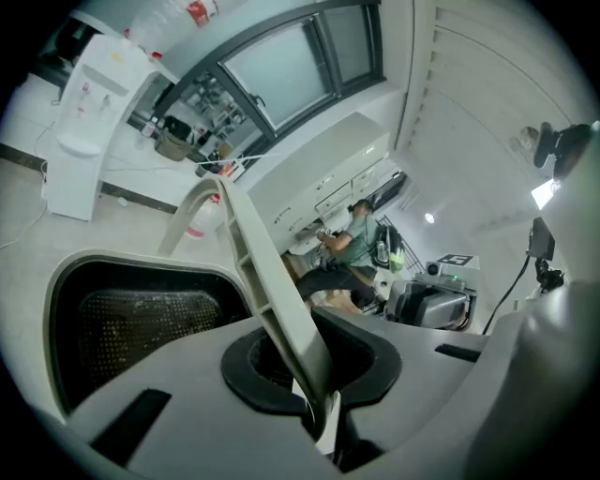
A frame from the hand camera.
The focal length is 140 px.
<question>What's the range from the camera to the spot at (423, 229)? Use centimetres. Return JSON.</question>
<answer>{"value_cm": 508.6}</answer>
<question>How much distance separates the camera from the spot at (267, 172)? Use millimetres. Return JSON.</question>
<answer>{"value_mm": 1235}</answer>
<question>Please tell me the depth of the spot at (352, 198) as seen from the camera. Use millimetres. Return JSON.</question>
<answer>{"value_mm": 1634}</answer>
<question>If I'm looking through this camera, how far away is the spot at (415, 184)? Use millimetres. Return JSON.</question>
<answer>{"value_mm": 1919}</answer>
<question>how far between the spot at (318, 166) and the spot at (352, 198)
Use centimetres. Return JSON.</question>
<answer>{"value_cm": 74.5}</answer>
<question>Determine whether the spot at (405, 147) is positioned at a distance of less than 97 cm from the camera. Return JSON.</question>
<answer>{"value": false}</answer>
